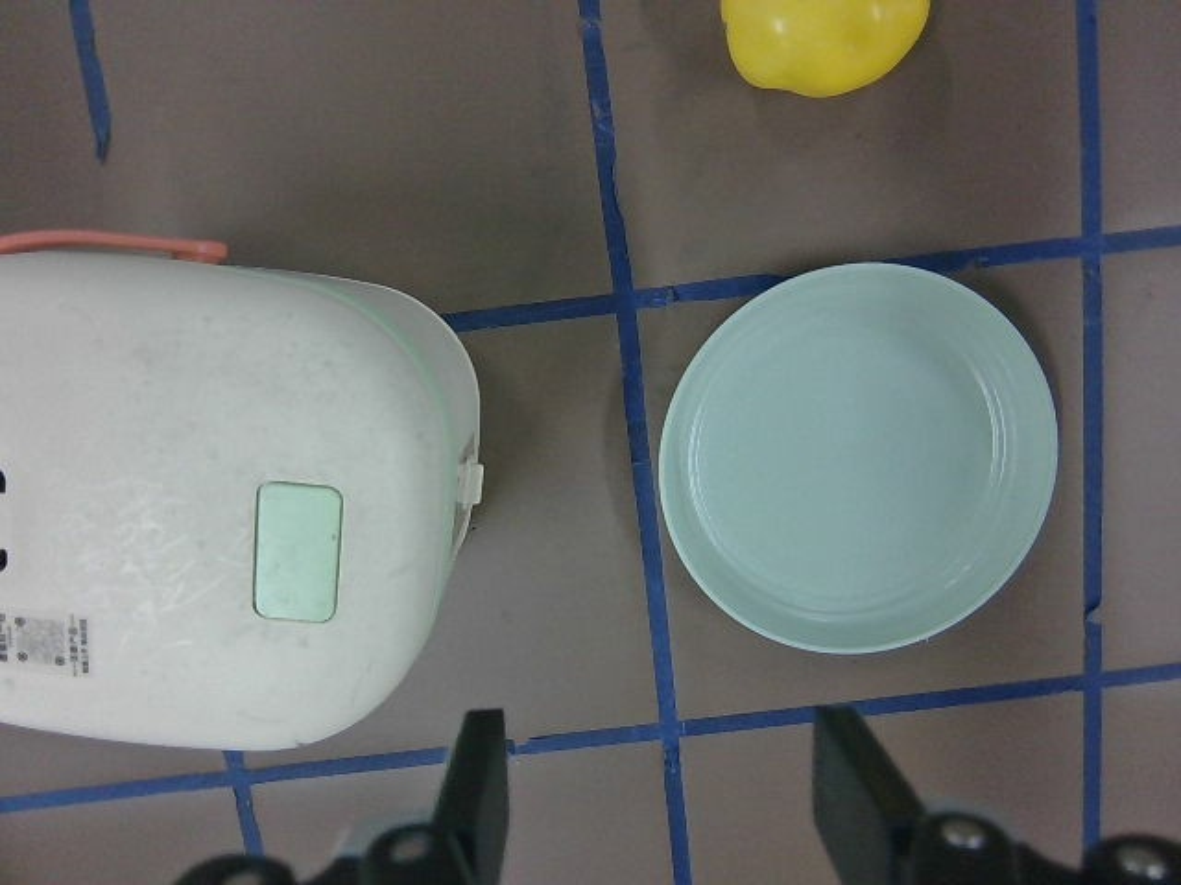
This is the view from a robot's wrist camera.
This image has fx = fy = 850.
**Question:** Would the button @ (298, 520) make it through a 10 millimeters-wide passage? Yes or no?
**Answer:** No.

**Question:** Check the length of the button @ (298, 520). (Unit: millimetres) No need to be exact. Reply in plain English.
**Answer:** 44 millimeters, roughly.

